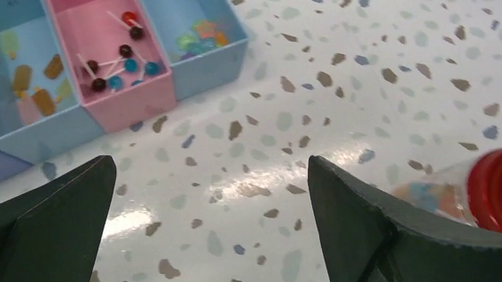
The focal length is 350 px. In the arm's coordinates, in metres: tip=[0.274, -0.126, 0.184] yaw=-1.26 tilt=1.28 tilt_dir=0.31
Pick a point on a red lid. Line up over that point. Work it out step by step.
Red lid: pixel (488, 175)
Going straight down, the gripper lands at: (215, 216)
Gap right in the picture ≈ 0.158 m
Gap up in the picture ≈ 0.006 m
Picture right, in the arm's axes = (cos(yaw), sin(yaw)) = (cos(-1.26), sin(-1.26)) = (0.306, -0.952)
Picture up, in the arm's axes = (-sin(yaw), cos(yaw)) = (0.952, 0.306)
Move = gap right × picture right + gap up × picture up = 0.158 × (0.306, -0.952) + 0.006 × (0.952, 0.306) = (0.054, -0.149) m
Goal = tip + move = (0.274, -0.126) + (0.054, -0.149) = (0.328, -0.275) m
Distance to move = √(0.054² + (-0.149)²) = 0.158 m
Lined up before moving (within 0.02 m)? 0.158 ≥ 0.02, so no
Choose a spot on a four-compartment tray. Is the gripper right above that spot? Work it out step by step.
Four-compartment tray: pixel (23, 54)
Going straight down, the gripper lands at: (215, 216)
Gap right in the picture ≈ -0.203 m
Gap up in the picture ≈ 0.161 m
Picture right, in the arm's axes = (cos(yaw), sin(yaw)) = (cos(-1.26), sin(-1.26)) = (0.306, -0.952)
Picture up, in the arm's axes = (-sin(yaw), cos(yaw)) = (0.952, 0.306)
Move = gap right × picture right + gap up × picture up = -0.203 × (0.306, -0.952) + 0.161 × (0.952, 0.306) = (0.091, 0.243) m
Goal = tip + move = (0.274, -0.126) + (0.091, 0.243) = (0.365, 0.117) m
Distance to move = √(0.091² + 0.243²) = 0.259 m
Lined up (within 0.02 m)? 0.259 ≥ 0.02, so no
